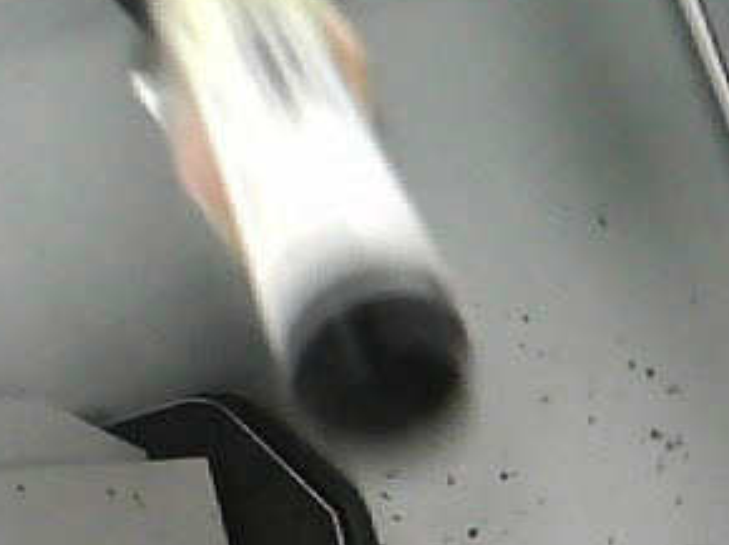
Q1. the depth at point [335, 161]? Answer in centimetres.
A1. 12.8 cm or so.

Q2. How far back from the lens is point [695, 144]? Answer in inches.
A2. Point [695, 144] sits about 43.8 in away.

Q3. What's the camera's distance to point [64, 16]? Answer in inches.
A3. 49.2 in, roughly.

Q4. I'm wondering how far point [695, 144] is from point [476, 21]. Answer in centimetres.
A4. approx 24.1 cm

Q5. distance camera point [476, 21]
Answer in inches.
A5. 46.6 in from the camera.

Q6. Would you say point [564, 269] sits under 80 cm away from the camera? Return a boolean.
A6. False

